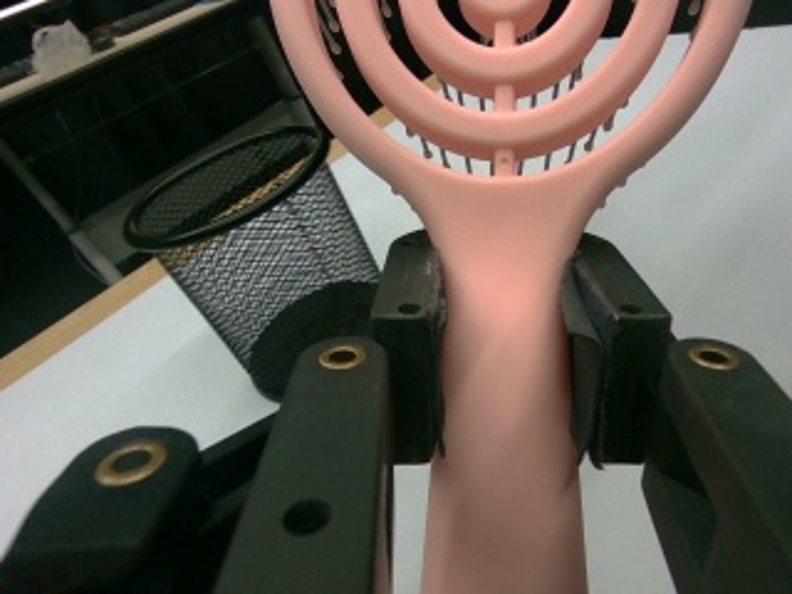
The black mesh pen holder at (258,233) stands 3.9 in high.
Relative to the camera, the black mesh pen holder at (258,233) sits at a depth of 7.9 in.
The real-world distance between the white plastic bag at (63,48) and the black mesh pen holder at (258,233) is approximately 46.1 in.
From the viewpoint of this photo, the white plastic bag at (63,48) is 40.4 in away.
